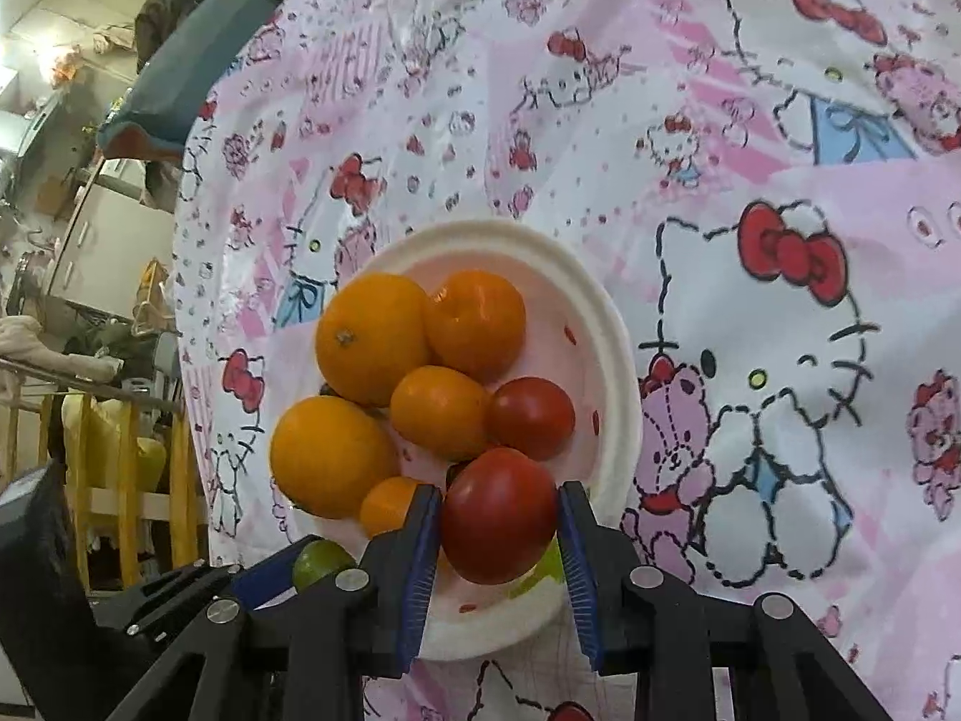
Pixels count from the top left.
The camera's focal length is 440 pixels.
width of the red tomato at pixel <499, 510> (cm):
3.1
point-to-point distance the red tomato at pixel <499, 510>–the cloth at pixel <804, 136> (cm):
17.9
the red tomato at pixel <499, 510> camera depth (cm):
11.1
